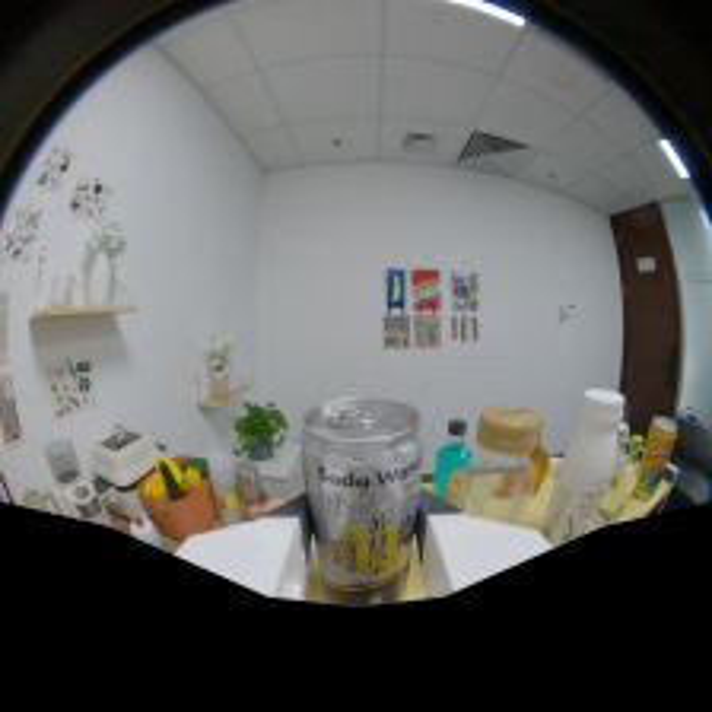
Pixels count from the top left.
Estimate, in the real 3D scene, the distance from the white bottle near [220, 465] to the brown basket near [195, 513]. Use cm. 15.0 cm
